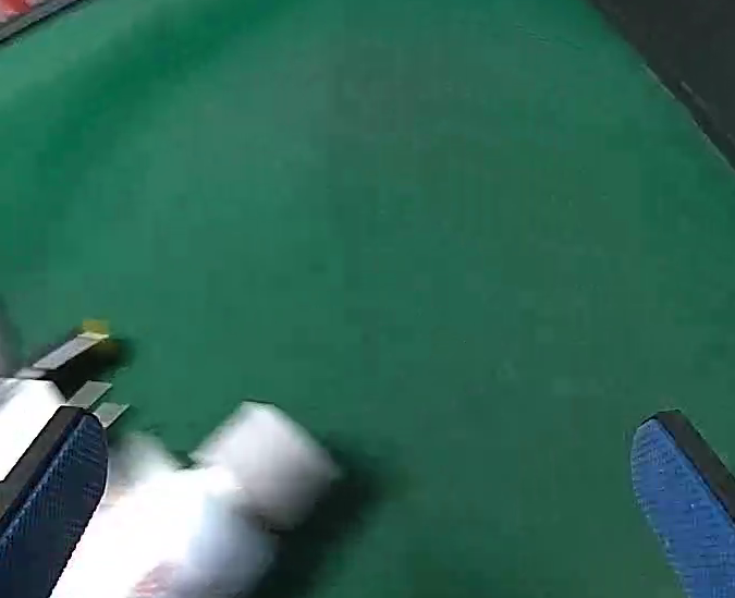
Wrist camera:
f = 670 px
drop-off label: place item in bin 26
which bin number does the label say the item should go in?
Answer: bin 26
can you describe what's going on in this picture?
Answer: it's a view looking down at a green surface, with two blue-padded gripper fingers poking in from the bottom corners. a blurry white object with a chunky pale end lies at the lower left, next to something dark with light stripes. most of the green surface is empty.
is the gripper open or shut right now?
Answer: it's open, with the two fingers spread wide apart.
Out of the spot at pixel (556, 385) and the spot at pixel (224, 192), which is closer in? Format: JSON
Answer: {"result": "spot at pixel (556, 385)"}
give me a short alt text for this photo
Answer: a wrist camera view of a green surface with blurry white items at the lower left.
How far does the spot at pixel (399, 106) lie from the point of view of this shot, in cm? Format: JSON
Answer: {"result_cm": 27.6}
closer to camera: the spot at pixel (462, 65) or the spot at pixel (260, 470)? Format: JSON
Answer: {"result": "spot at pixel (260, 470)"}
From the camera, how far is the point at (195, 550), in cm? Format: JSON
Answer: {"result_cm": 15.2}
